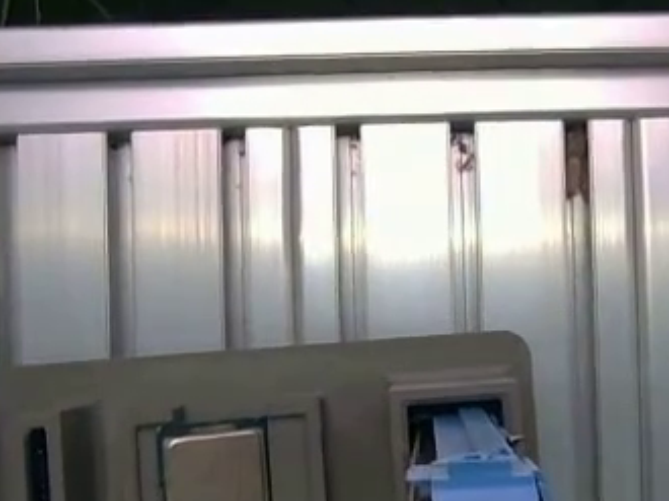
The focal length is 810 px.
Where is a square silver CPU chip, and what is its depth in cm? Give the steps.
Location: (213, 479)
Opposite edges: (162, 481), (265, 475)
Span in pixels = √((265 − 162)² + (481 − 475)²) = 103 px
Actual span ≈ 3.2 cm
Distance = focal length × actual span / span in pixels = 810 × 3.2 / 103 = 25.2 cm
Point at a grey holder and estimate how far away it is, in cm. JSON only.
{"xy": [21, 402], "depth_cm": 26.7}
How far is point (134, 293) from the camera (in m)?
0.280
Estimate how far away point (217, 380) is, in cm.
26.8
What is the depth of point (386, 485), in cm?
26.8
